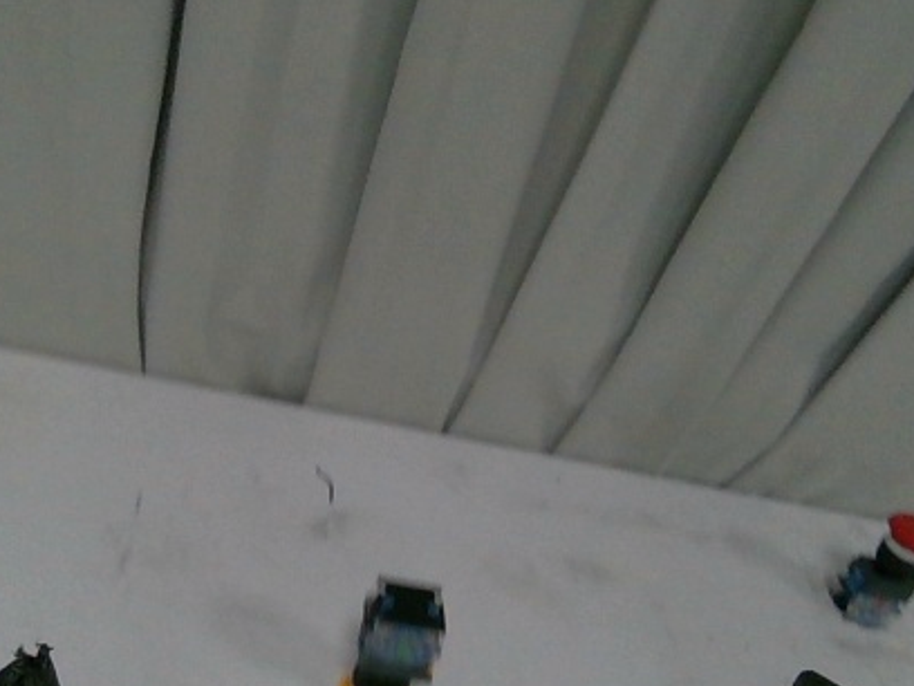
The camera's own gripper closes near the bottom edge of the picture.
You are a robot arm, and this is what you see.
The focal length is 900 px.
Input: Are my fingertips within 0.7 metres of the yellow button near (x=393, y=646)? Write 1 for yes and 0 for no.
Output: 1
